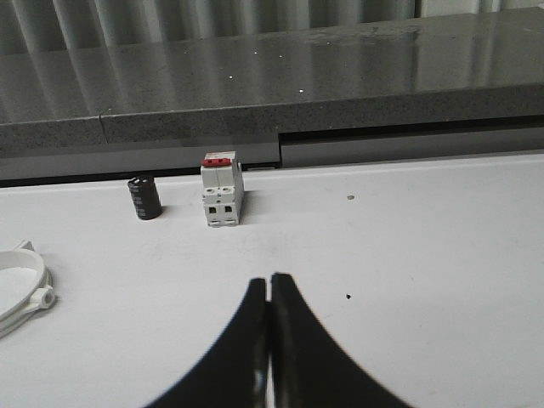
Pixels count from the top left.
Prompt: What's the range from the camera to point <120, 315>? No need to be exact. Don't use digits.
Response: thirty-six centimetres

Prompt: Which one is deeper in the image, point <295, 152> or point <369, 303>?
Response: point <295, 152>

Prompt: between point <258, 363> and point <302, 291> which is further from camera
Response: point <302, 291>

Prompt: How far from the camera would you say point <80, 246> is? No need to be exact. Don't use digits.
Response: forty-seven centimetres

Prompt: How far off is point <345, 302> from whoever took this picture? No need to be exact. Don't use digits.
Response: thirty-five centimetres

